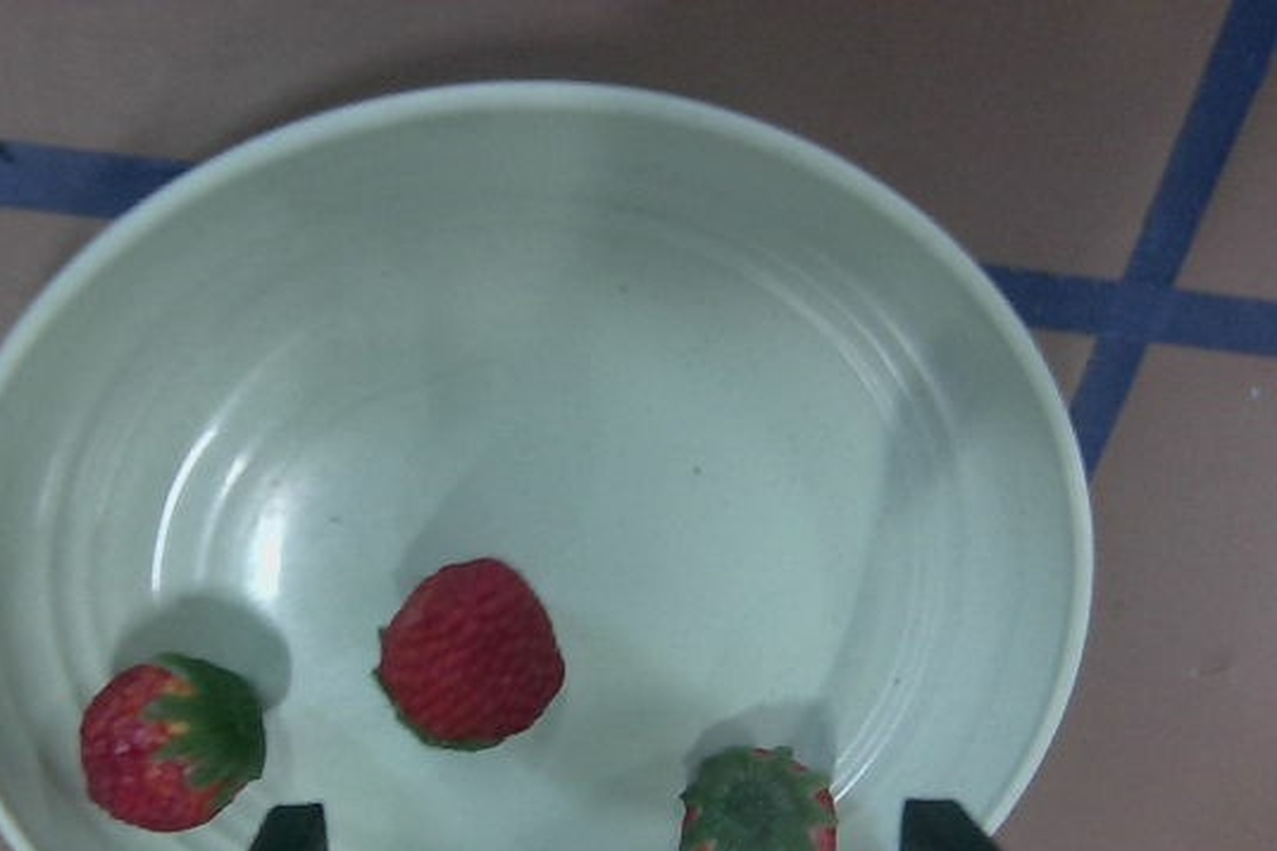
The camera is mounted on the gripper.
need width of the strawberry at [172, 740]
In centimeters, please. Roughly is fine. 3 cm
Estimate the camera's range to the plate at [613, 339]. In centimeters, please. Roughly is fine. 18 cm
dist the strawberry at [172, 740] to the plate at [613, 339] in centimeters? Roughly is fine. 10 cm
